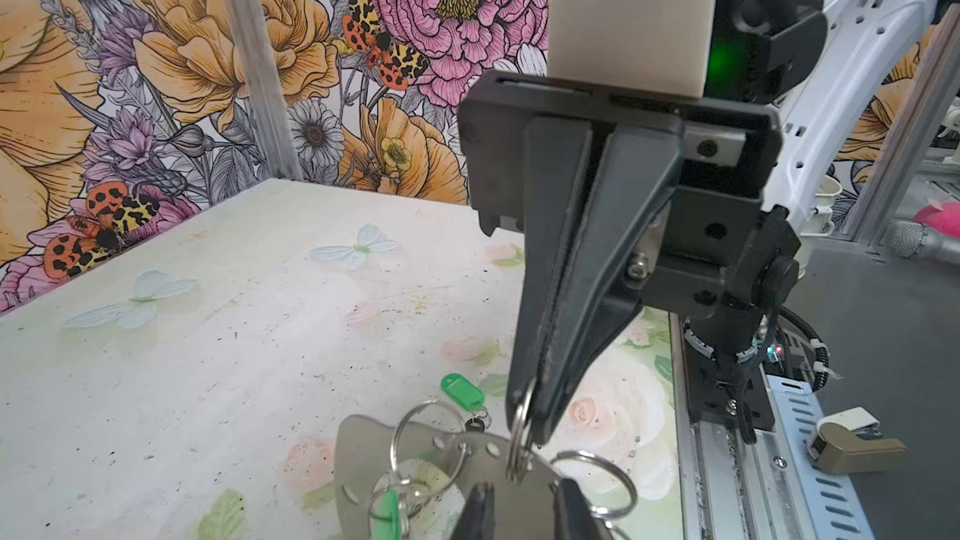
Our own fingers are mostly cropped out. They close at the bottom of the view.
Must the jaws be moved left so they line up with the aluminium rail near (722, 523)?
No.
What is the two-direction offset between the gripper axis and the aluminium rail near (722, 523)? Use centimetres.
Right by 14.1 cm and down by 20.8 cm.
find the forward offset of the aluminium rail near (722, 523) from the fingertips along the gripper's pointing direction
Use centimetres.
13.4 cm.
